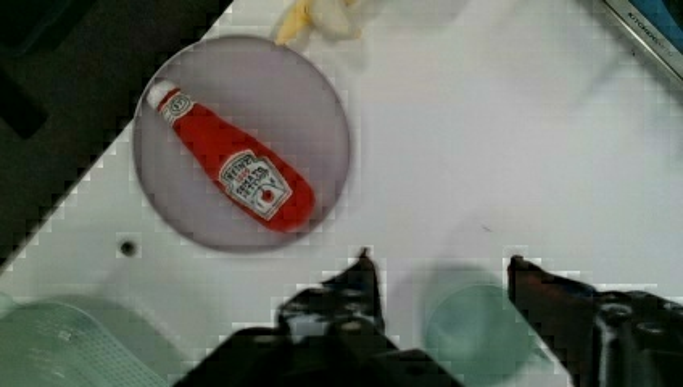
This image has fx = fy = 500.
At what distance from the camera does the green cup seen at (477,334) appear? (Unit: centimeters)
In camera coordinates, the green cup seen at (477,334) has a depth of 56.2 centimeters.

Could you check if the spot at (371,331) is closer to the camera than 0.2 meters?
yep

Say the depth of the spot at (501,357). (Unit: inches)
The z-distance from the camera to the spot at (501,357) is 22.2 inches.

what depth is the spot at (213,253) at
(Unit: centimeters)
The spot at (213,253) is at a depth of 55.0 centimeters.

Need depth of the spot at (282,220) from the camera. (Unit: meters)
From the viewpoint of this photo, the spot at (282,220) is 0.516 meters away.

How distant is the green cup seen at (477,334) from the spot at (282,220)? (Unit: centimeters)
The distance from the spot at (282,220) to the green cup seen at (477,334) is 25.6 centimeters.

